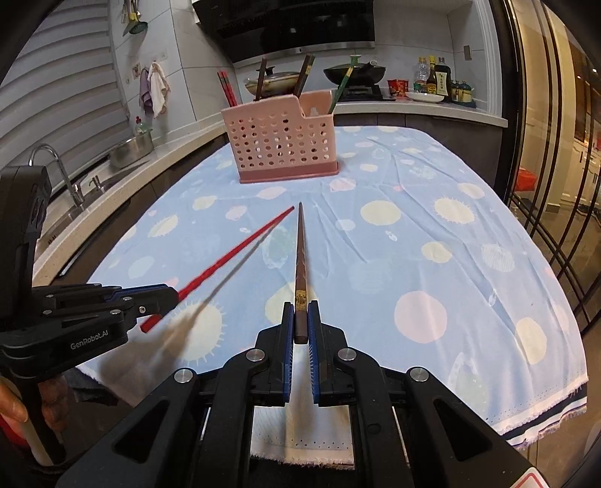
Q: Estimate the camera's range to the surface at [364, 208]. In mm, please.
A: 287
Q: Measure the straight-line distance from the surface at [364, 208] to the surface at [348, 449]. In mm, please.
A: 261
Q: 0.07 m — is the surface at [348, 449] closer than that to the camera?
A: No.
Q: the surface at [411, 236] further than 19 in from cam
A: No.
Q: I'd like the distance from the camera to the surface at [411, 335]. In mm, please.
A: 152
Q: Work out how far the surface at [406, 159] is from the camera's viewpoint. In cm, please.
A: 40.0
